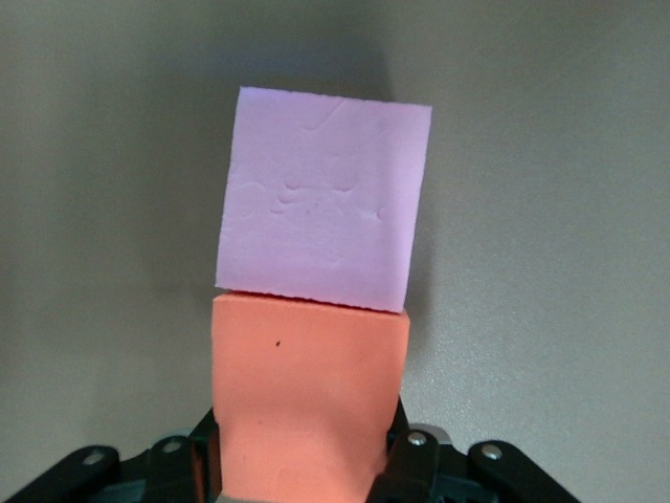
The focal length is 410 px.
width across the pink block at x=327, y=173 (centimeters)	6
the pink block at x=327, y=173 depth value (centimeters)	12
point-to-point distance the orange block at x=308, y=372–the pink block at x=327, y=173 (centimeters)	6
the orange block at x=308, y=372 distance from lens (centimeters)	12
